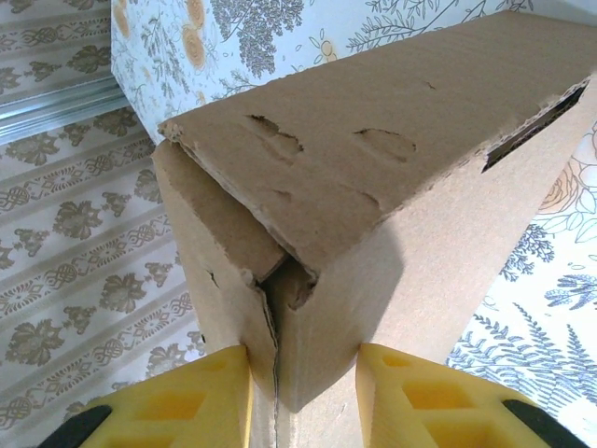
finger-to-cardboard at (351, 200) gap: 4.7cm
